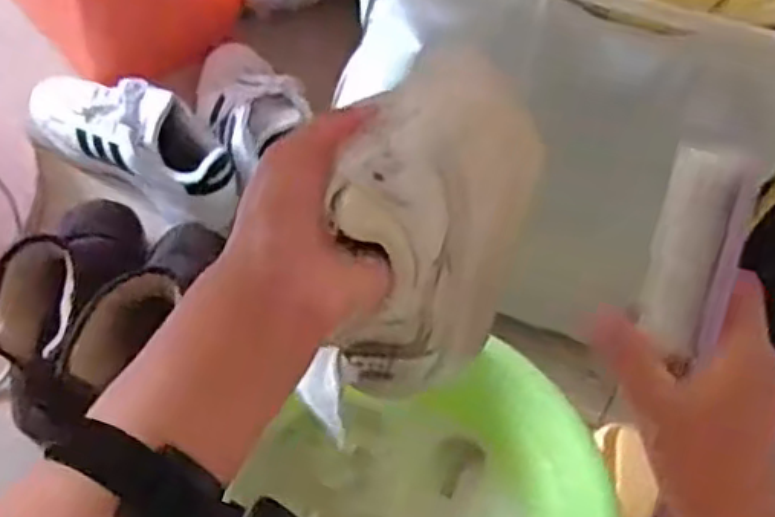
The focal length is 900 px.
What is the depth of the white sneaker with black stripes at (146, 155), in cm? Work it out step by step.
Endpoints: (34, 88), (236, 210)
True span: about 26.2 cm
Span in the image = sqrt((236 - 34)^2 + (210 - 88)^2) = 236 px
Distance from the camera = focal length * true span / span in the image = 900 * 26.2 / 236 = 99.9 cm
